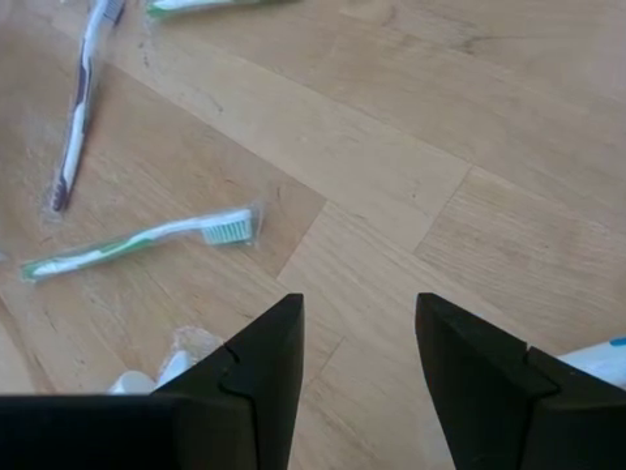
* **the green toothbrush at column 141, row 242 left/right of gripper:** Left
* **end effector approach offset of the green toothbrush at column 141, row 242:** 128 mm
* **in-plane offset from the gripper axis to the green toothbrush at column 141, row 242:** Left: 112 mm and down: 31 mm
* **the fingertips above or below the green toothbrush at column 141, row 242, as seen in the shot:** Below
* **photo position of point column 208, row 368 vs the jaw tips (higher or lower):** Lower
